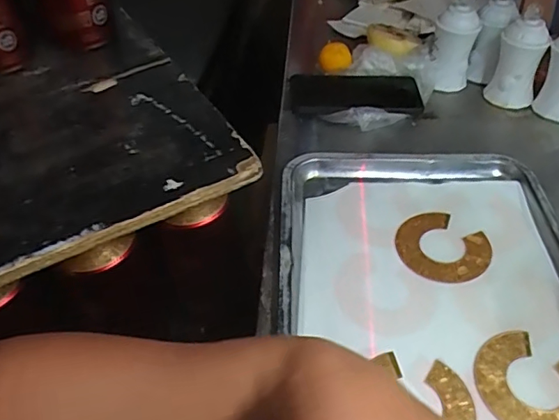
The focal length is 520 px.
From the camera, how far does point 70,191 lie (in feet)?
1.47

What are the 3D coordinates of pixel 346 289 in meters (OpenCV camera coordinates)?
(0.057, 0.068, 0.447)

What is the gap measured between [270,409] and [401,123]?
18.76 inches

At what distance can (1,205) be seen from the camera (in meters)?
0.44

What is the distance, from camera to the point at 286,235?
0.47 metres

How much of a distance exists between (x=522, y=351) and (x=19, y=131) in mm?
506

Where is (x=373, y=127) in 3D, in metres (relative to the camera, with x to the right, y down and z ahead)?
(0.111, -0.098, 0.609)

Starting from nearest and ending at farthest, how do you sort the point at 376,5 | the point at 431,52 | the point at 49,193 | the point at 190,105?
the point at 49,193
the point at 190,105
the point at 431,52
the point at 376,5

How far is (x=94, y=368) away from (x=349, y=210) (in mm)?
307

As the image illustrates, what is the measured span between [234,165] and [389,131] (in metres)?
0.24

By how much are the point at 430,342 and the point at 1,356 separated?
300 millimetres

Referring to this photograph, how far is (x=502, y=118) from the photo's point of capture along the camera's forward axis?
0.66 meters

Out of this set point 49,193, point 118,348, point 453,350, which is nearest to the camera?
point 118,348

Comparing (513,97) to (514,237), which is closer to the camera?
(514,237)

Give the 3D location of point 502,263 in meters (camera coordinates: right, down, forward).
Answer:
(0.198, 0.047, 0.465)

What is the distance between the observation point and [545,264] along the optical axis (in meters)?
0.46

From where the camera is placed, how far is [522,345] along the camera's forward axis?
1.342 feet

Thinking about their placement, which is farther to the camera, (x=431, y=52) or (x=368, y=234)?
(x=431, y=52)

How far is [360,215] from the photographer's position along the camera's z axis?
0.51 metres

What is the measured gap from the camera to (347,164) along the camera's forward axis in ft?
1.81

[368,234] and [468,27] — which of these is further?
[468,27]

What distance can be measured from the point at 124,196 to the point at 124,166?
44 mm

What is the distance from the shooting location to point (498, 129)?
0.64m
